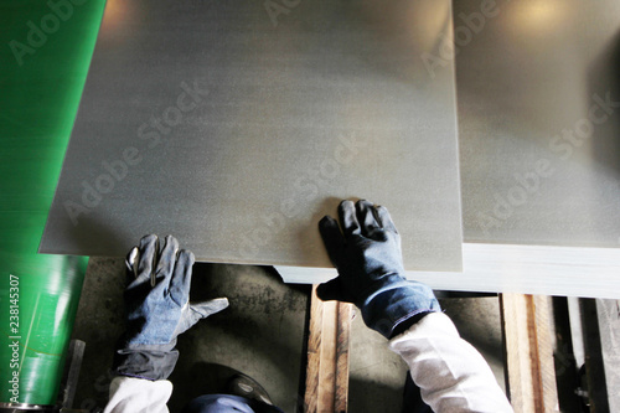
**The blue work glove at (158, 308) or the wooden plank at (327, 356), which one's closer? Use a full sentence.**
The wooden plank at (327, 356) and the blue work glove at (158, 308) differ in depth, and the closer of them is the blue work glove.

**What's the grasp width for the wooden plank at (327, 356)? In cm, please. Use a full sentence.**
The real width of the wooden plank at (327, 356) is roughly 9.4 cm.

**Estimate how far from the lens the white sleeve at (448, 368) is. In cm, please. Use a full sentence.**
In camera coordinates, the white sleeve at (448, 368) has a depth of 61.0 cm.

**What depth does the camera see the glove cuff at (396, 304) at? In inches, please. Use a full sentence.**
The distance from the camera to the glove cuff at (396, 304) is 25.4 in.

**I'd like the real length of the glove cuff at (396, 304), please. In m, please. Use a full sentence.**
The overall length of the glove cuff at (396, 304) works out to 0.112 m.

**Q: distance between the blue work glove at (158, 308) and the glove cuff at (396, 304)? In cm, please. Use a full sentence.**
Going straight from the blue work glove at (158, 308) to the glove cuff at (396, 304) covers 38.5 cm.

